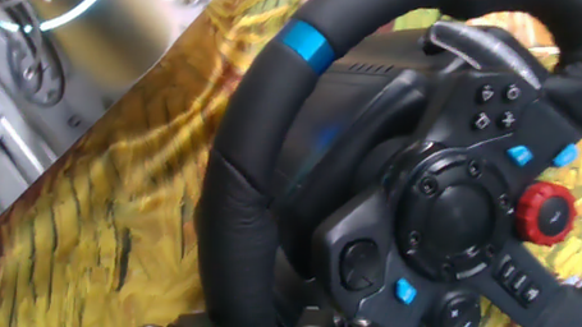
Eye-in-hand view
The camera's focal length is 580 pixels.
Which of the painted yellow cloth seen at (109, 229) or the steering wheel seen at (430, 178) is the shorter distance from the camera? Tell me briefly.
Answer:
I'd say the steering wheel.
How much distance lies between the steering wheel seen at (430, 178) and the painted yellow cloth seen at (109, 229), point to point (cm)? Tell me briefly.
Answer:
Roughly 31.5 centimeters.
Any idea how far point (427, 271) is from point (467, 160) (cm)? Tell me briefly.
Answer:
Estimated: 5.6 centimeters.
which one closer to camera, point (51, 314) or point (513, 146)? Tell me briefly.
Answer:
It looks like point (513, 146) is nearer.
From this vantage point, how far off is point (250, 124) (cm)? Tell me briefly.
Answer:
22.2 centimeters.
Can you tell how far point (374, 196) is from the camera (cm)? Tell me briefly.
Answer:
I'd say 27.2 centimeters.
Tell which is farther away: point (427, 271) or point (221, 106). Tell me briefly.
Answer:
Looks like point (221, 106).
